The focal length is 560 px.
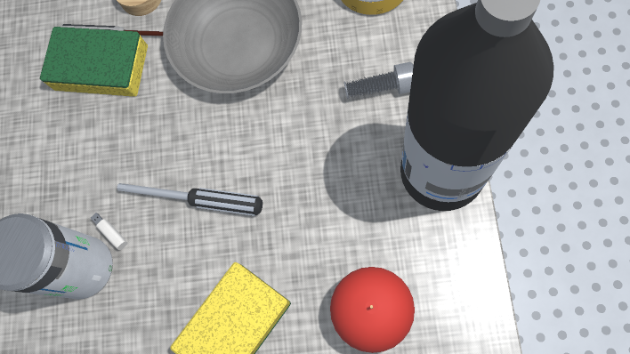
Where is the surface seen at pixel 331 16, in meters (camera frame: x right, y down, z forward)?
(0.019, -0.183, 0.646)

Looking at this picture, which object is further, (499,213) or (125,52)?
(499,213)

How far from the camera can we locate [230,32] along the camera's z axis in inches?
25.60

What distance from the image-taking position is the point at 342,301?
496 mm

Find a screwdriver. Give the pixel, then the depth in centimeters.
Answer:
(205, 198), 58.2 centimeters

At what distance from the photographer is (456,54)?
325mm

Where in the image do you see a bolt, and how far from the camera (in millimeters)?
(383, 82), 593 millimeters

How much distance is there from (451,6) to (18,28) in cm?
51.3

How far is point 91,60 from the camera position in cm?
63.0

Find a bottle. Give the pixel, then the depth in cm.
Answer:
(474, 92), 33.0 cm

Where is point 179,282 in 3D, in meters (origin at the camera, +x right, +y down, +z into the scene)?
(-0.140, 0.109, 0.581)

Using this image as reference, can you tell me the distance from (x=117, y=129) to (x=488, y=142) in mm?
429

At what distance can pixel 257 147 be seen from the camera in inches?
24.11

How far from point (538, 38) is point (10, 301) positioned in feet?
1.856

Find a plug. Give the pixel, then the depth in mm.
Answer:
[109, 231], 591 mm

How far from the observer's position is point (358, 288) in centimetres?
49.3

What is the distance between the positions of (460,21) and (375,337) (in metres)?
0.280

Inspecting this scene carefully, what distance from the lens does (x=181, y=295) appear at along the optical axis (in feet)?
1.892

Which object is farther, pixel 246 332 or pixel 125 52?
pixel 125 52

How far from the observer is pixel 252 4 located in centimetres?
65.4
